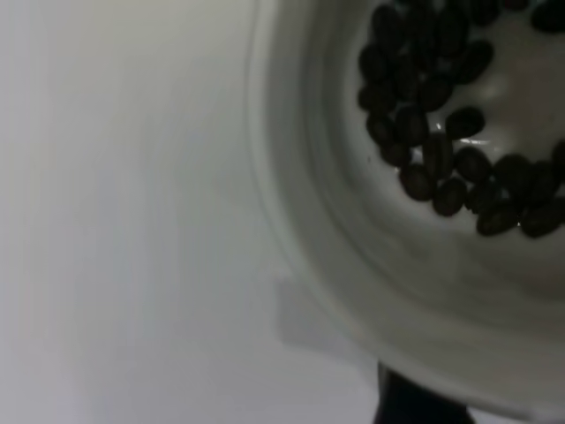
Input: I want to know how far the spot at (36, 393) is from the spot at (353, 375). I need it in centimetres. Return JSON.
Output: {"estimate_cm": 15.8}
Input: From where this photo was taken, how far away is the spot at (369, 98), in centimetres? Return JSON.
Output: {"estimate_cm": 17.7}
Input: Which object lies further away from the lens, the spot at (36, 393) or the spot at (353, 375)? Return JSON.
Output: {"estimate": "spot at (36, 393)"}
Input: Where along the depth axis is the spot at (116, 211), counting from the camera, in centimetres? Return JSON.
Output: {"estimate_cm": 22.5}
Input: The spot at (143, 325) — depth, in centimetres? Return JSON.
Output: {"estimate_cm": 23.4}
